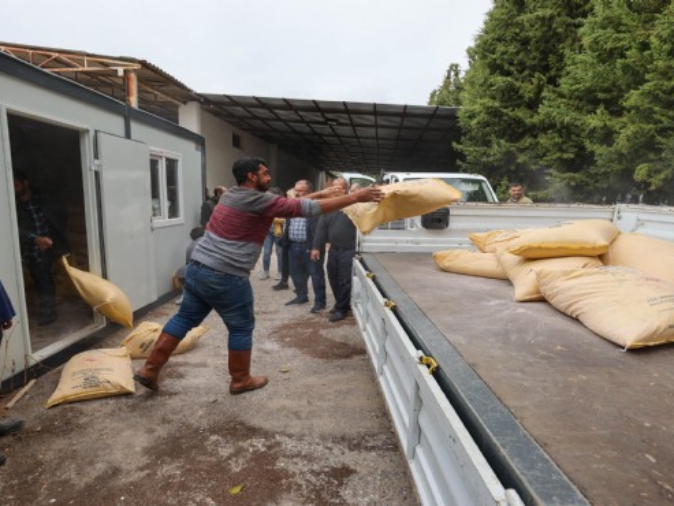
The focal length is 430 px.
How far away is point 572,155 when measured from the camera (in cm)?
772

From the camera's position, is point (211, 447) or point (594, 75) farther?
point (594, 75)

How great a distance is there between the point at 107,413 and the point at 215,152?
11.0 m

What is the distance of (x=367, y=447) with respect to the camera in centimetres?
254

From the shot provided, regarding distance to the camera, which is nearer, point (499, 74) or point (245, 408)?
point (245, 408)

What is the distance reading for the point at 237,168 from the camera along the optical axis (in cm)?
281

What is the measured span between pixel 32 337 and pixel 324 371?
2.86 metres

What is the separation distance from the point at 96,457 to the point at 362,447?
1.52 m

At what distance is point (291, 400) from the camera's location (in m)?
3.10

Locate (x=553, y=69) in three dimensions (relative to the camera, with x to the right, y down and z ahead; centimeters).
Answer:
(468, -398, 908)

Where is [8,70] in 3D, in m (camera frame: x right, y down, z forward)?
(-2.32, -1.29, 3.10)

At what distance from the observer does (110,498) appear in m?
2.13

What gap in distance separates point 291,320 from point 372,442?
253 cm

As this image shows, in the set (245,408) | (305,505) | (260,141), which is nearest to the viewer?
(305,505)

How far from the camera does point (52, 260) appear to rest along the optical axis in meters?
4.77

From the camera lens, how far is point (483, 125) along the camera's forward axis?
997cm

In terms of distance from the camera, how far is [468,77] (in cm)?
1162

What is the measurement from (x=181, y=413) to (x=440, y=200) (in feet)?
7.41

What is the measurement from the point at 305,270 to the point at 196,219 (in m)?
2.20

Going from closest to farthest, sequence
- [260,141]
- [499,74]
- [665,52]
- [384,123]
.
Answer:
[665,52] → [499,74] → [384,123] → [260,141]

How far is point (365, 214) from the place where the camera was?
120 inches

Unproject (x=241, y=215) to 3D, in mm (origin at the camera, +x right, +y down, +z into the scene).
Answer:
(-607, -240, 2743)

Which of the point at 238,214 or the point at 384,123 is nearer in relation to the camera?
the point at 238,214
